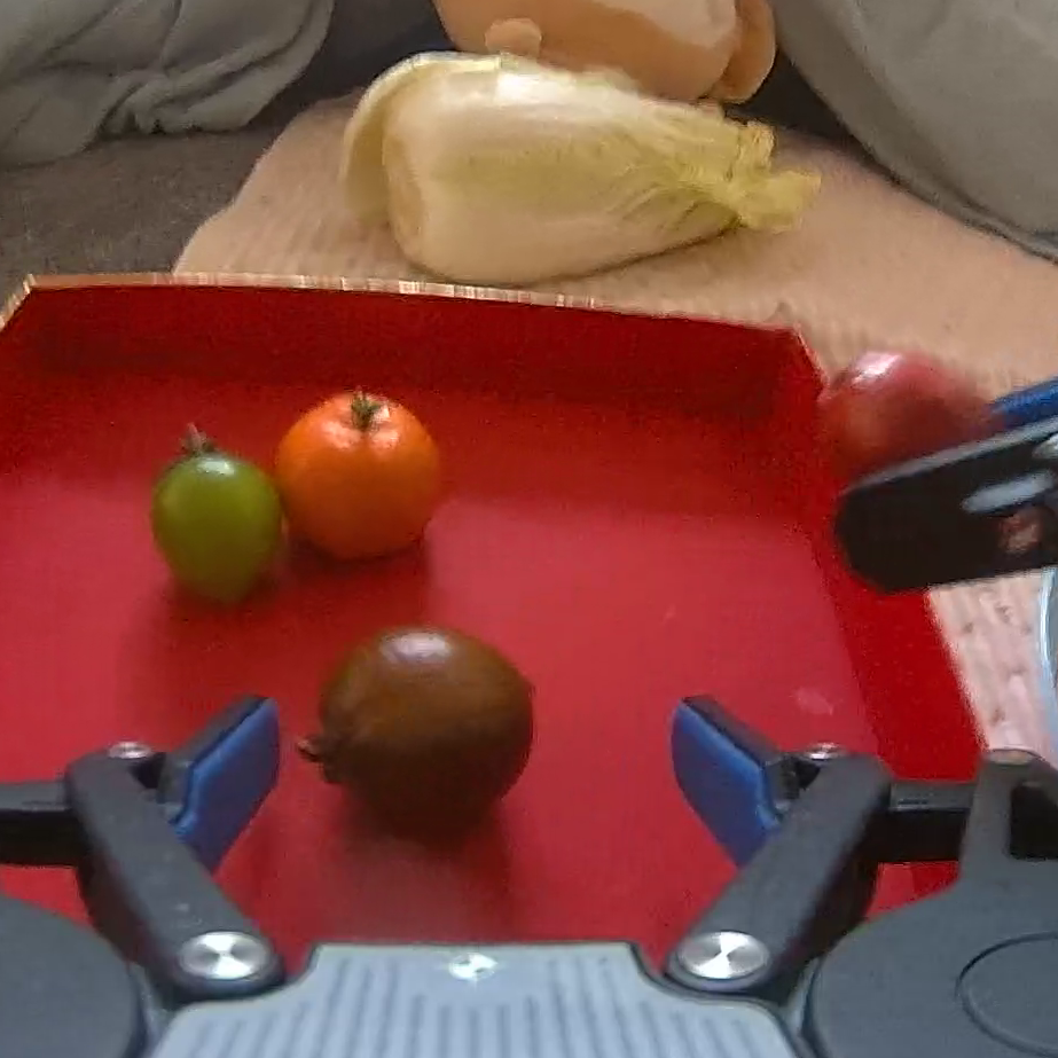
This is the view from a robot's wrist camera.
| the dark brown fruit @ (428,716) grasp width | 0.038 meters |
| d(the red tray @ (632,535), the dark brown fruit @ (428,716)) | 0.100 meters |
